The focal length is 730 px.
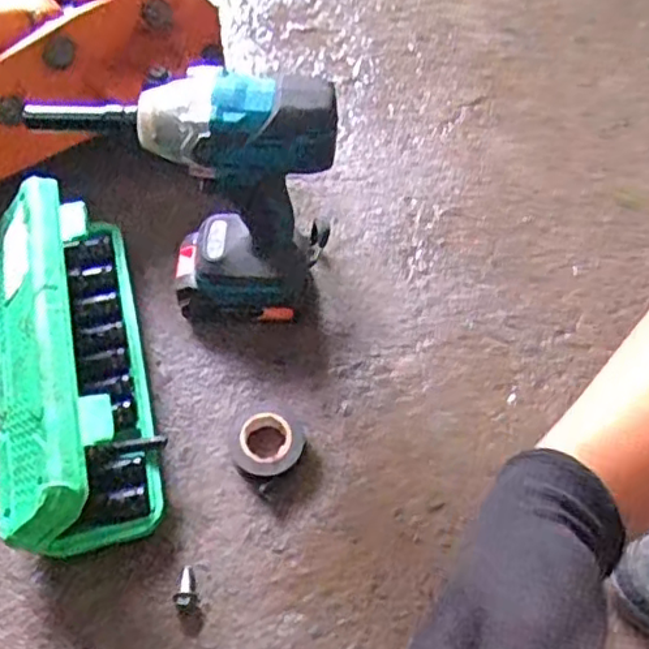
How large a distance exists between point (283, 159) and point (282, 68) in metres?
0.378

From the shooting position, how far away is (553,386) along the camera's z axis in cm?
62.1

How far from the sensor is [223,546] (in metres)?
0.552

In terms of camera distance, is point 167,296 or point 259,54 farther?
point 259,54

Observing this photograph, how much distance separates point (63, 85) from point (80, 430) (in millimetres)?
340

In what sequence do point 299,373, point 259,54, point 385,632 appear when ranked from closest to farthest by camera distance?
1. point 385,632
2. point 299,373
3. point 259,54

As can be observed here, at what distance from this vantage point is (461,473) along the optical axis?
0.582 metres

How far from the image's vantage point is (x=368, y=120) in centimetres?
76.7

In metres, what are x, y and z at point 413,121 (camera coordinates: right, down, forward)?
(0.095, -0.215, 0.771)

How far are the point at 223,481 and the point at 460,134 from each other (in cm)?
43.4

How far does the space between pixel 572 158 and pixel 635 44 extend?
20.8 centimetres

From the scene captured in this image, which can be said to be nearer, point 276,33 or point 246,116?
point 246,116

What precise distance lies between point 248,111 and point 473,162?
13.61 inches

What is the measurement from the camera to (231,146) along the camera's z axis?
0.470 m

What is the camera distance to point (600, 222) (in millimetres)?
709

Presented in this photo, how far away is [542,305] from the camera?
0.658m

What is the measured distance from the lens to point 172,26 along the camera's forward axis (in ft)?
2.228

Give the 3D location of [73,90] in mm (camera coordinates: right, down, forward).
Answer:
(-230, -215, 664)

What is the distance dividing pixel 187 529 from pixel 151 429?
0.265ft

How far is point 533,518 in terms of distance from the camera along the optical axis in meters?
0.275

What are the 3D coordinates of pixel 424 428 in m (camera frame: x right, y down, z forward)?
(0.081, 0.084, 0.598)

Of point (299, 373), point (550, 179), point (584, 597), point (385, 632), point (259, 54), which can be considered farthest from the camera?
point (259, 54)

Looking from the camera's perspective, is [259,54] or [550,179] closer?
[550,179]
